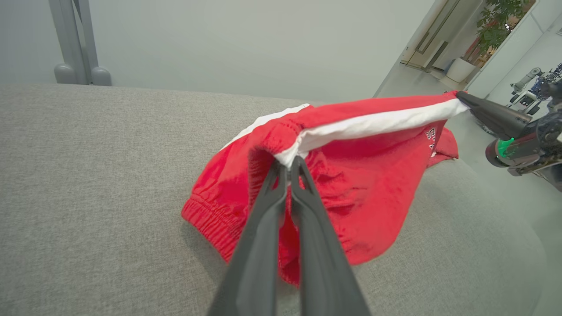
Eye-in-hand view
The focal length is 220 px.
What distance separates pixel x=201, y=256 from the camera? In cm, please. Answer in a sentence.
Along the camera's viewing axis, pixel x=201, y=256 is 16.1 cm out.
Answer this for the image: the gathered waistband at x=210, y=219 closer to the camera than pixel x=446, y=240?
yes
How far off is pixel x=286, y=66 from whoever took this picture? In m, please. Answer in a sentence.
Along the camera's viewing axis, pixel x=286, y=66 is 0.662 m out.
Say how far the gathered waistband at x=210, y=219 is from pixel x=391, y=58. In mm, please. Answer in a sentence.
Taking depth into account, the gathered waistband at x=210, y=219 and pixel x=391, y=58 are 887 mm apart.
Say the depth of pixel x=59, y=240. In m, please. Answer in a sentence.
Pixel x=59, y=240 appears at a camera distance of 0.136 m.
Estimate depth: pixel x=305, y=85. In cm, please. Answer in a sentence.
Pixel x=305, y=85 is at a depth of 74.1 cm.
